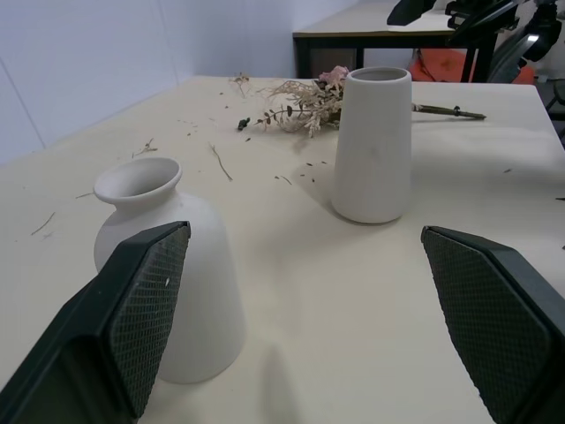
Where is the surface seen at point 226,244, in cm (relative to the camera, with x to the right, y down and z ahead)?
(-3.0, 1.7, 19.0)

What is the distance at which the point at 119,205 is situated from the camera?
170mm

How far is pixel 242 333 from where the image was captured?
0.756ft

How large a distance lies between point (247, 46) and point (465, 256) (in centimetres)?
102.3

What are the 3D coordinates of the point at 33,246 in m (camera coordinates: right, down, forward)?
(-0.262, 0.035, 0.361)

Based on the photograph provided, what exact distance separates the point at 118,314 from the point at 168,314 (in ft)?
0.079

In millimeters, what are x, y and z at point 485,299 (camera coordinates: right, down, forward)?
(43, 18, 73)

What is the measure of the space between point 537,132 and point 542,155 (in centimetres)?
8.1

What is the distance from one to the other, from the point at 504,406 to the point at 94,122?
74.7 centimetres

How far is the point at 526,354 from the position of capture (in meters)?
0.062

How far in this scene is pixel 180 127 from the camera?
0.625 metres

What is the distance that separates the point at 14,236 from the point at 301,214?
1.047 feet

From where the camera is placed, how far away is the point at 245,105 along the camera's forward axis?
0.708 metres

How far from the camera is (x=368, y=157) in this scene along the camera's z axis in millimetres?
306

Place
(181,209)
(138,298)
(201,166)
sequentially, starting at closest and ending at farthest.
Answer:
(138,298) → (181,209) → (201,166)

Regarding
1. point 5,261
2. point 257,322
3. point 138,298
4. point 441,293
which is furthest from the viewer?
point 5,261

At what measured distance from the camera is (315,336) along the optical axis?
0.243 meters

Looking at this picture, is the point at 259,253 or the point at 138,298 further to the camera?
the point at 259,253

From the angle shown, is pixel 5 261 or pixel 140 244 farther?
pixel 5 261

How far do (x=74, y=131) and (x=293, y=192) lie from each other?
46.9cm

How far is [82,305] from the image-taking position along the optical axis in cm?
6.2

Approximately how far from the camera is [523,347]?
0.205ft

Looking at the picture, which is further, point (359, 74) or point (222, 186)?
point (222, 186)
